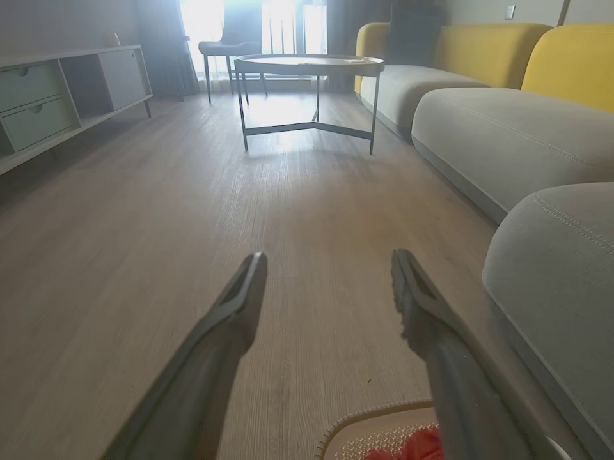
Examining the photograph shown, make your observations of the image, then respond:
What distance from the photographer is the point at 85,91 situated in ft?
6.270

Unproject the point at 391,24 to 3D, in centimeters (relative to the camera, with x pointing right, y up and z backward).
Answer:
(76.3, 187.4, -268.0)

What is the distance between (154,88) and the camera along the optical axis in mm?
3424

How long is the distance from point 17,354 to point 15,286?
0.960 feet

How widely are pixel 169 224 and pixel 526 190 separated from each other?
1.192 metres

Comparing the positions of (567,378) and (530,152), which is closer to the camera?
(567,378)

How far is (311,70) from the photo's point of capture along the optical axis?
1.512 meters

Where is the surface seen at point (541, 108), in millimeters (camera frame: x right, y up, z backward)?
(851, 445, -1027)

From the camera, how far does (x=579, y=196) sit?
502 millimetres

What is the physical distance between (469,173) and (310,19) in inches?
133.72

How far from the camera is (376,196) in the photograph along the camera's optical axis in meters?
1.298

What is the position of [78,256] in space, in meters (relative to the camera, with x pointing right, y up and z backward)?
(-0.718, -0.083, -1.039)

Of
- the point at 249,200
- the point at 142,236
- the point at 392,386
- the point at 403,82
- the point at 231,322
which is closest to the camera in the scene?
the point at 231,322

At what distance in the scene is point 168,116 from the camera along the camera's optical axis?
2678mm

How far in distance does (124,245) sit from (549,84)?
6.636 ft

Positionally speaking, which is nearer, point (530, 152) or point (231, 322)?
point (231, 322)

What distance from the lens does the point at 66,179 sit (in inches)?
62.34

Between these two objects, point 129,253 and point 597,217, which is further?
point 129,253

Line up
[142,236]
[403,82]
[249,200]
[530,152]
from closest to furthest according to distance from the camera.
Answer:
[530,152] → [142,236] → [249,200] → [403,82]

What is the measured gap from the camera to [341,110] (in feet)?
8.717

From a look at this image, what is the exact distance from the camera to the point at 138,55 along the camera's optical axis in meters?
2.355

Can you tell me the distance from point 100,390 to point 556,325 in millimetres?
854

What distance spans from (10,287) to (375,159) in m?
1.519
